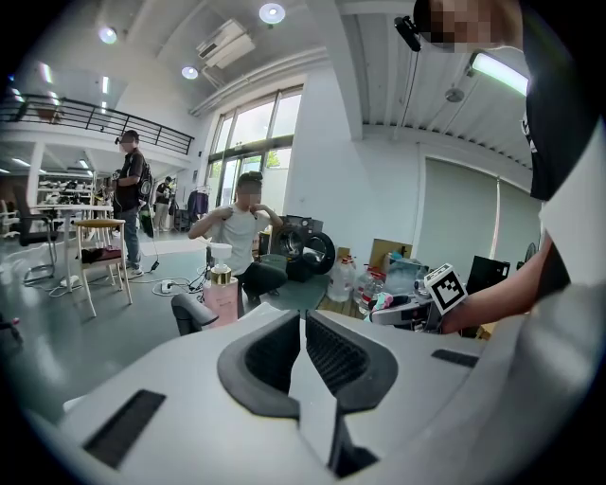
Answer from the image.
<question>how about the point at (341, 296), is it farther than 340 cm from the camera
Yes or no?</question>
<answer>no</answer>
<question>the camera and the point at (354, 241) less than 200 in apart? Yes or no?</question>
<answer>yes</answer>
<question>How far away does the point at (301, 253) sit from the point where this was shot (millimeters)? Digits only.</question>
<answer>1860</answer>
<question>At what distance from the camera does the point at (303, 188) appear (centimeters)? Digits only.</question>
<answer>268.5</answer>
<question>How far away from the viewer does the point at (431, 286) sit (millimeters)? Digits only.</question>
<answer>211</answer>
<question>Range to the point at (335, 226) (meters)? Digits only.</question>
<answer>2.518</answer>
